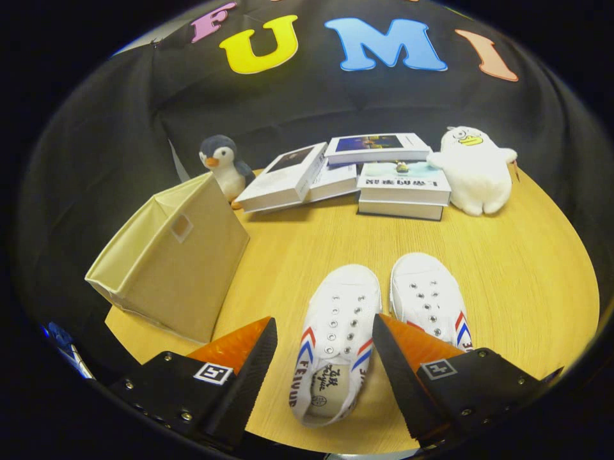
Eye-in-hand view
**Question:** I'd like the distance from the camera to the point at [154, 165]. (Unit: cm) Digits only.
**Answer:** 82.8

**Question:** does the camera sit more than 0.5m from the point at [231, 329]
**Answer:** nope

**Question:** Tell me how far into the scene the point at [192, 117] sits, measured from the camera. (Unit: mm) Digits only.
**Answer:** 757

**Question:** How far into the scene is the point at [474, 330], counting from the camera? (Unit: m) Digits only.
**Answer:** 0.167

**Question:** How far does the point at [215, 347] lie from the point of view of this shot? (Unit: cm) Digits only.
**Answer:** 9.1

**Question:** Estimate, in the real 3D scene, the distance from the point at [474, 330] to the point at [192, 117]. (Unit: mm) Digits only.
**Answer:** 1229

